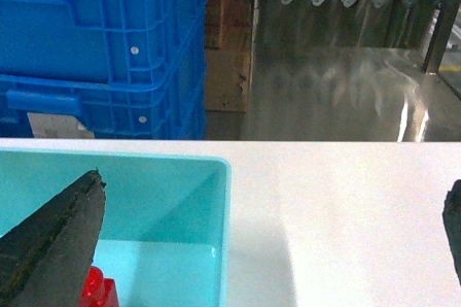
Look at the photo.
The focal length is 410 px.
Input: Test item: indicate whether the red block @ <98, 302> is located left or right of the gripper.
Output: left
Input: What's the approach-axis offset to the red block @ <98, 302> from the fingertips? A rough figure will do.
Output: 0.10 metres
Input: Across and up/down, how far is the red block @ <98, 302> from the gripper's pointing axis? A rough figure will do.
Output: 0.11 metres left, 0.21 metres down
